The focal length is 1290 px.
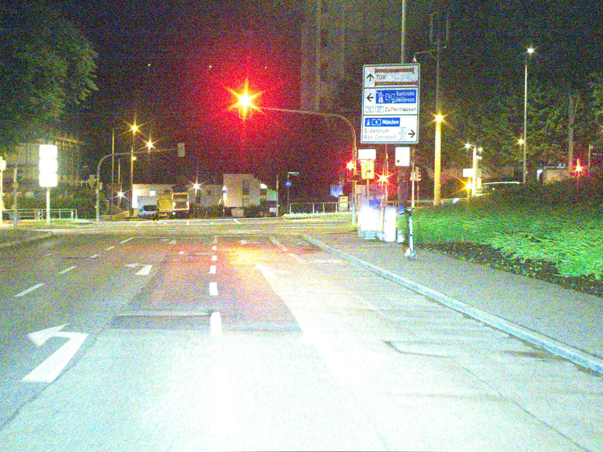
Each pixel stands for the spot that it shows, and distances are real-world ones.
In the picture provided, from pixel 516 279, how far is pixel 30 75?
64.7 feet

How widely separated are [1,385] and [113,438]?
2.42m

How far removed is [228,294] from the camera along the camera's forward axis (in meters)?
19.6

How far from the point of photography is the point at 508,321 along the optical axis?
16437 mm

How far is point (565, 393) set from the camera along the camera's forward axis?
1068cm

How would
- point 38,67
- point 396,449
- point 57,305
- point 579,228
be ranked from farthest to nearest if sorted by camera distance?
point 38,67 → point 579,228 → point 57,305 → point 396,449

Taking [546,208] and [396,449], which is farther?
[546,208]

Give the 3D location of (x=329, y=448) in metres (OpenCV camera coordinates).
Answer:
(0.17, 1.36, 7.92)

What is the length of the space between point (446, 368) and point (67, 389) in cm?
369

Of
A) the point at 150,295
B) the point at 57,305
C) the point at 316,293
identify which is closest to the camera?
the point at 57,305

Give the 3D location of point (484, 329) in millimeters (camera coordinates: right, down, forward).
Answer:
(2264, 1274, 15985)

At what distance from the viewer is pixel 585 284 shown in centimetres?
2155

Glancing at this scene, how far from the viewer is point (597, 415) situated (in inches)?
379

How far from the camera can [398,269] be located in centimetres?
2662

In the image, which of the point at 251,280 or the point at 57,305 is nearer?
the point at 57,305

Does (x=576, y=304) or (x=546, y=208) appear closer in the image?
(x=576, y=304)

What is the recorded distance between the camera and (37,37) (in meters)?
39.2

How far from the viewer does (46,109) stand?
127 feet

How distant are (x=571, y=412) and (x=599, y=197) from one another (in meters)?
24.3

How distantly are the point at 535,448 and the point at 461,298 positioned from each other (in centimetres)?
1158

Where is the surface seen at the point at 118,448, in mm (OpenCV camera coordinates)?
(-1113, 1341, 7870)

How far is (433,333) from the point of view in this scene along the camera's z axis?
15140 mm

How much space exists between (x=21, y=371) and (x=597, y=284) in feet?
40.8
